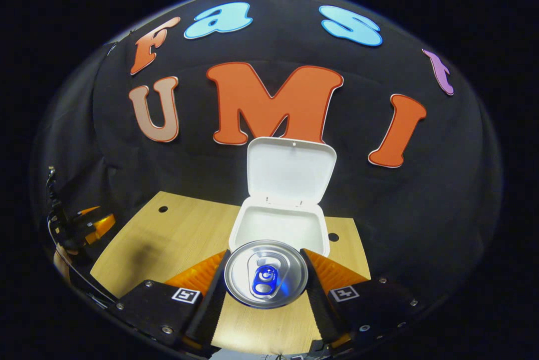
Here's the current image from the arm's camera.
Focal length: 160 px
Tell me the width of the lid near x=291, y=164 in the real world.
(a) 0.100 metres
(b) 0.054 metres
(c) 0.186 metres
c
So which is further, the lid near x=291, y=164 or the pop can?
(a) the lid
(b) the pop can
a
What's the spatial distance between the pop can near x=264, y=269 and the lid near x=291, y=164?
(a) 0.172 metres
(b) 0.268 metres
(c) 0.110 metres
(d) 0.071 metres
b
